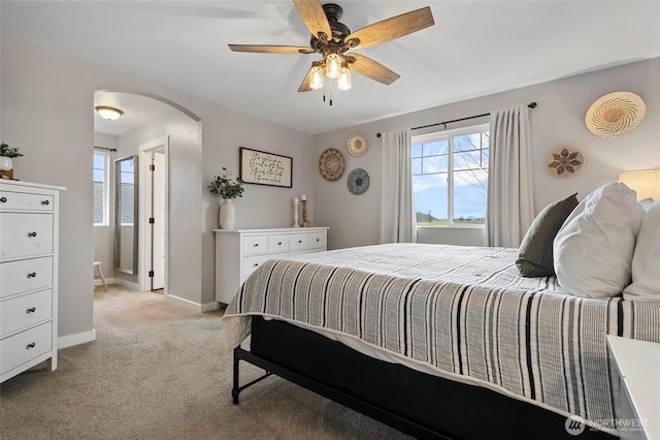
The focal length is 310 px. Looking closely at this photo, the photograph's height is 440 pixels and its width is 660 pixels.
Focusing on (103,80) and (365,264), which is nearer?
(365,264)

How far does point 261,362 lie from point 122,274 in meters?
4.23

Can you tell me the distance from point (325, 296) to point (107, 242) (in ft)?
16.2

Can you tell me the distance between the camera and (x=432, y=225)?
12.3ft

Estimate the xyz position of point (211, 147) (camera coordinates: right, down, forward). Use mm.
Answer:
(-1369, -843, 3543)

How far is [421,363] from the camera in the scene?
113 centimetres

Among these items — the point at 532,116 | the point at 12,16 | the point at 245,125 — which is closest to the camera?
the point at 12,16

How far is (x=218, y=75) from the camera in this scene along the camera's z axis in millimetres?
2902

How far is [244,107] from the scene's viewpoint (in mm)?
3744

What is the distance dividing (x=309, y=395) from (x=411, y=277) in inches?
41.0

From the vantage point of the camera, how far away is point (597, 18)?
6.68 feet

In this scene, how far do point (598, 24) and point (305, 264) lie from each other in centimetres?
258

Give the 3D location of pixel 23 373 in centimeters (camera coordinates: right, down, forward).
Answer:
(-203, 101, 202)

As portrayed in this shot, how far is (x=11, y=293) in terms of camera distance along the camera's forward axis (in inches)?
70.3

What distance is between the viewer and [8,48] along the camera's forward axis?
224 centimetres

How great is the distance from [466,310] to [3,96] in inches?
129

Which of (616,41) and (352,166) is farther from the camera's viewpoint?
(352,166)

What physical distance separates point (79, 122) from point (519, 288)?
3339 millimetres

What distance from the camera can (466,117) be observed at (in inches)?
135

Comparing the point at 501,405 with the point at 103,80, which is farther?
the point at 103,80

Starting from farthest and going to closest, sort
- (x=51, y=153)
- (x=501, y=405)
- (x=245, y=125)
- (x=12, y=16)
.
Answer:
(x=245, y=125), (x=51, y=153), (x=12, y=16), (x=501, y=405)

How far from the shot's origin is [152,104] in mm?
3658

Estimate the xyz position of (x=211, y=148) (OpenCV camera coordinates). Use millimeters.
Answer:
(-1369, -831, 3543)
